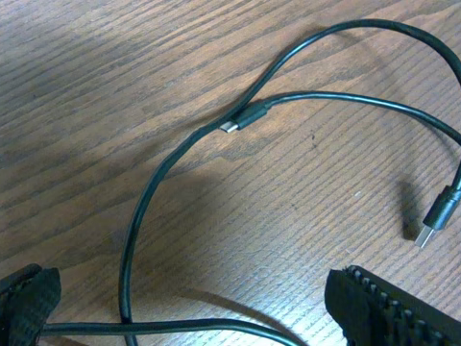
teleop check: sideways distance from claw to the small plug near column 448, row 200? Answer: Compared with the fingertips, the small plug near column 448, row 200 sits off to the side by 13.3 cm right.
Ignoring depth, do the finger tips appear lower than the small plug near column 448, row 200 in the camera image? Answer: Yes.
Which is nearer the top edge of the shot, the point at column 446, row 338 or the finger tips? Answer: The finger tips are closer to the top edge than the point at column 446, row 338.
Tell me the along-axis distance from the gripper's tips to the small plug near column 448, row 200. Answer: The approach-axis offset between the TCP and the small plug near column 448, row 200 is 6.9 cm.
